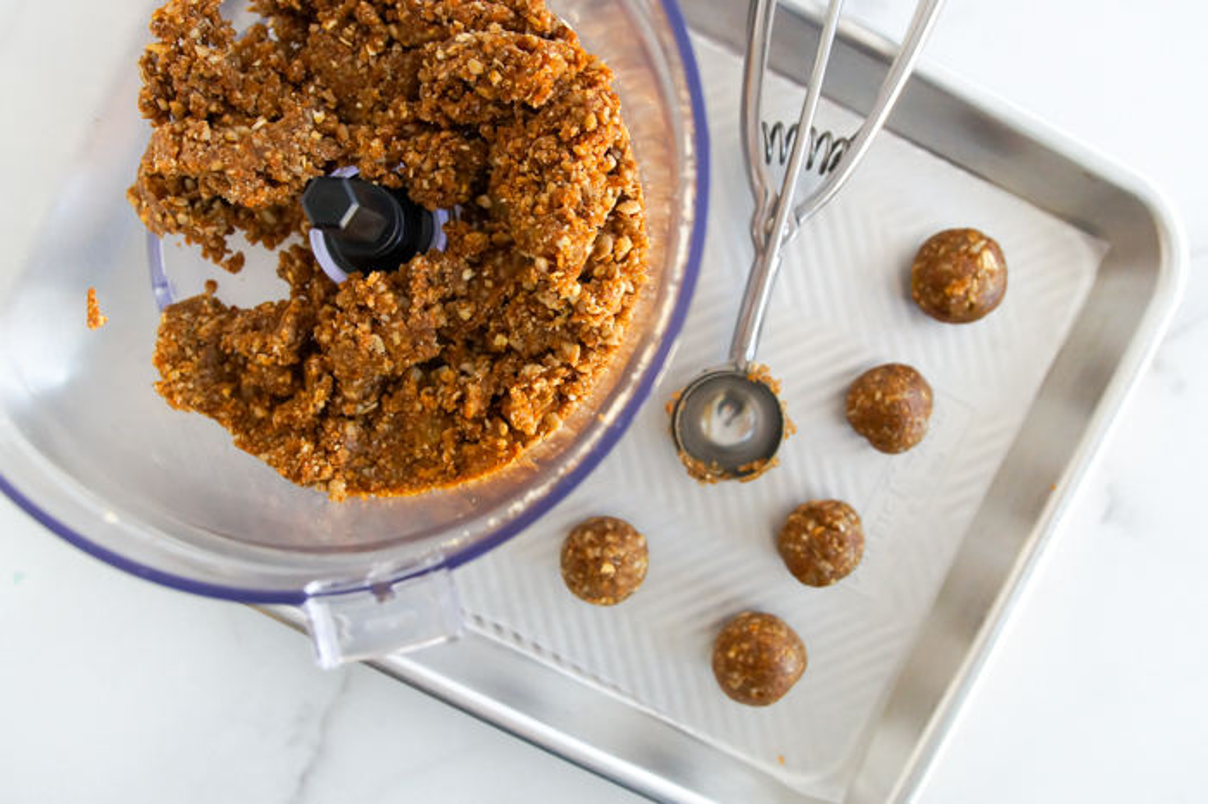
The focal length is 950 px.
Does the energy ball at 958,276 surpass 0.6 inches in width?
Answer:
yes
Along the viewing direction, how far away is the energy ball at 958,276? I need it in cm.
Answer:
33.6 centimeters
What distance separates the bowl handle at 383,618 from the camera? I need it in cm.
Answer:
28.1 centimeters
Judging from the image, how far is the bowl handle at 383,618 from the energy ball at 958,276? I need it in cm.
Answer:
22.6 centimeters
